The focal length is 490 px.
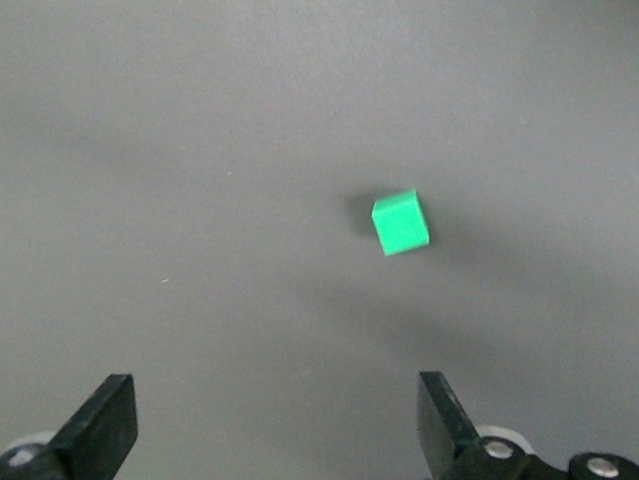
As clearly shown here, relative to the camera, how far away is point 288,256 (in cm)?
42.8

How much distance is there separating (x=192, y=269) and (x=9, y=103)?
0.22 metres

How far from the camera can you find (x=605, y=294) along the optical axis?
397 millimetres

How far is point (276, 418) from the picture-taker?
0.48 m

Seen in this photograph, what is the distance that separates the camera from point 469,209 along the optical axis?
1.286 feet

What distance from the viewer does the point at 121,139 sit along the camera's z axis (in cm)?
41.6

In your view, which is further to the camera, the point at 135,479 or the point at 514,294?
the point at 135,479

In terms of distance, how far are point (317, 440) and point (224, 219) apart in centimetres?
23.8

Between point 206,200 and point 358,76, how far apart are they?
0.17m

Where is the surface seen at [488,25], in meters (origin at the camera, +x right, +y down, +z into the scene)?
(0.123, -0.156, 0.348)

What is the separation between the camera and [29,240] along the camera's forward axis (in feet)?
1.51

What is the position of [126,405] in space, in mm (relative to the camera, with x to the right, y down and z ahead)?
(-58, 50, 145)

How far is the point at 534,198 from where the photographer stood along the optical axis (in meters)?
0.38

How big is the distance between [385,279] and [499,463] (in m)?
0.32

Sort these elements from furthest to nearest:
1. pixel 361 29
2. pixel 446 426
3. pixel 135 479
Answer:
1. pixel 135 479
2. pixel 361 29
3. pixel 446 426

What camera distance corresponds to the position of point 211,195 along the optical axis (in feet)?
1.38

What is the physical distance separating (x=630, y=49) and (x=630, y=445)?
334 millimetres

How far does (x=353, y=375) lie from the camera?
17.91 inches

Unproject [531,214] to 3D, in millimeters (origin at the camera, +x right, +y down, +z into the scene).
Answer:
(168, -20, 386)

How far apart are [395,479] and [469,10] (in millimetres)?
426

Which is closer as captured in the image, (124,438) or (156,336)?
(124,438)

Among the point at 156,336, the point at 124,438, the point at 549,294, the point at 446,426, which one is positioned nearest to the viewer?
the point at 446,426

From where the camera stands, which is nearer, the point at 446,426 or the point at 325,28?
the point at 446,426
